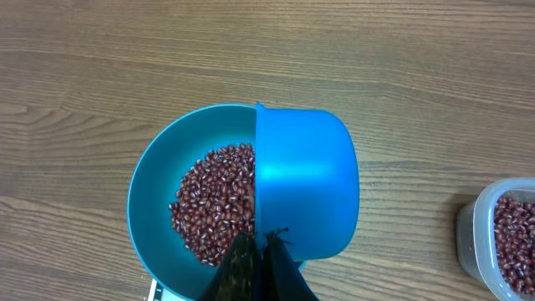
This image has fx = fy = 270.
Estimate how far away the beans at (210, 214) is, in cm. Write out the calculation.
Real size ≈ 11.4 cm
Opposite edges: (210, 265), (212, 150)
Apparent size = sqrt((212 - 210)^2 + (265 - 150)^2) = 115 px
Depth = focal length * real size / apparent size = 270 * 11.4 / 115 = 26.8 cm
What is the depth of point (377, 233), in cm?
30.6
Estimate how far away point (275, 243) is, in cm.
8.2
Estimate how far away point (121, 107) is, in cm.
36.7
